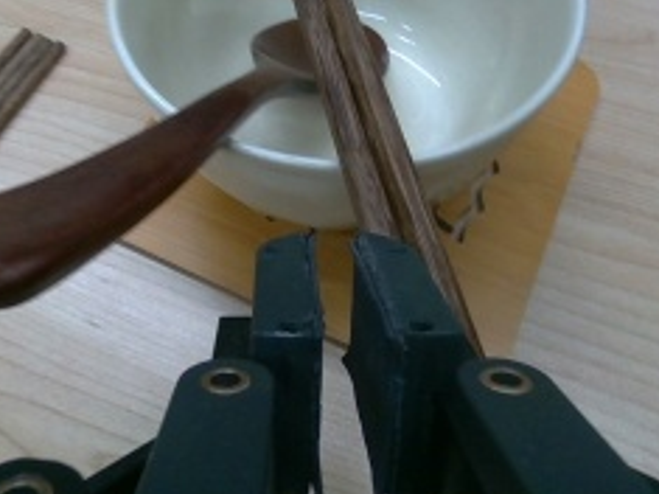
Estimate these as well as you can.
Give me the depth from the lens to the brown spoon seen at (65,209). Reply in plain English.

The brown spoon seen at (65,209) sits 8.5cm from the camera.

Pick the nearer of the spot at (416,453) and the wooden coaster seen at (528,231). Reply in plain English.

Between the spot at (416,453) and the wooden coaster seen at (528,231), the lens is nearest to the spot at (416,453).

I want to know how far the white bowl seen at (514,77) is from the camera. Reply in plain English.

From the look of it, the white bowl seen at (514,77) is 17.6cm from the camera.

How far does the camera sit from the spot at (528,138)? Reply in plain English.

From the look of it, the spot at (528,138) is 21.9cm from the camera.

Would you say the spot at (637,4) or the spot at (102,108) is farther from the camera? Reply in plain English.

Of the spot at (637,4) and the spot at (102,108), the more remote from the camera is the spot at (637,4).

